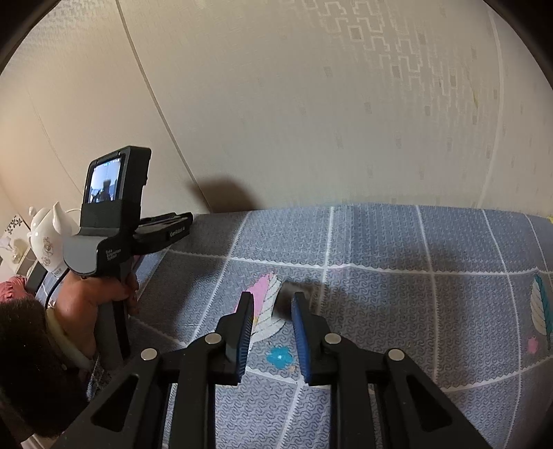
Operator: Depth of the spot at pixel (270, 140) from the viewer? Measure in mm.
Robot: 210 mm
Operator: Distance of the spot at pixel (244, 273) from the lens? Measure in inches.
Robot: 8.4 in
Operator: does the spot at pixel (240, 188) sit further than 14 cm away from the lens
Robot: Yes
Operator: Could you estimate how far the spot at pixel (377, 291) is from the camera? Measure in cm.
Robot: 16.2 cm
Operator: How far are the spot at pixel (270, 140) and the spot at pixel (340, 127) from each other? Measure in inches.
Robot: 3.0 in
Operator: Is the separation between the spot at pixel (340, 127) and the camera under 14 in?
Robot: Yes
